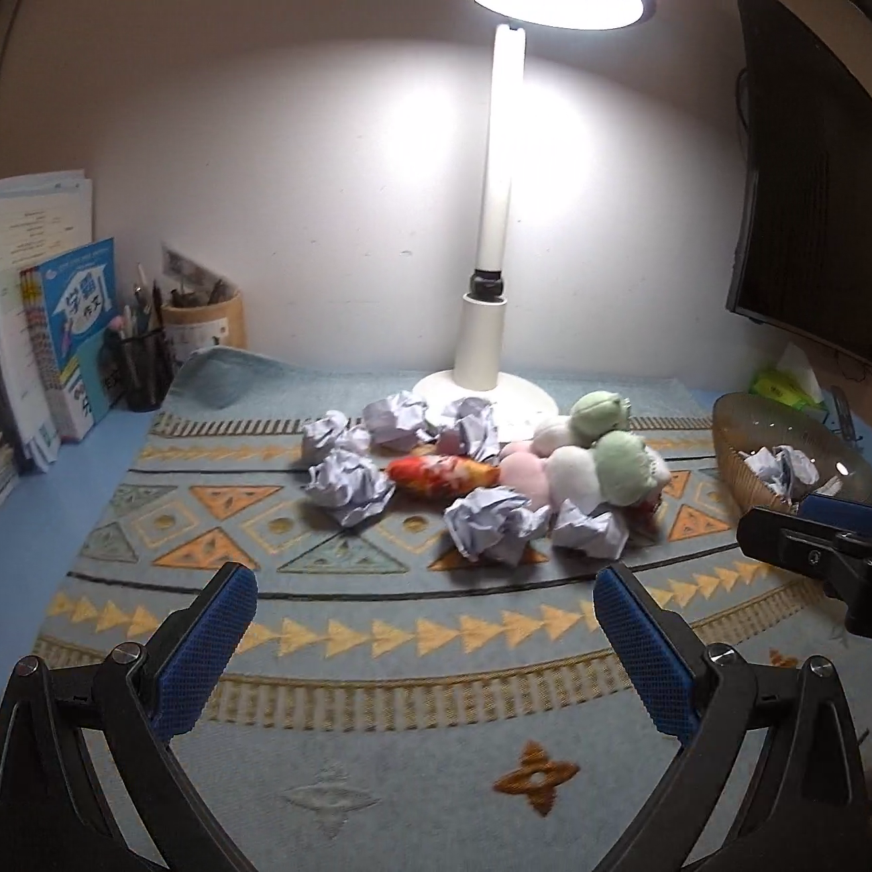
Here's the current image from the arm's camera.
the way the woven basket seen at (742, 430) has to move sideways to be horizontally centred in the shot: left.
In this picture, the woven basket seen at (742, 430) is positioned, with respect to the white desk lamp seen at (483, 349), to the right.
direction to move the woven basket seen at (742, 430) to reach the red-orange packet seen at (443, 473), left or right: left
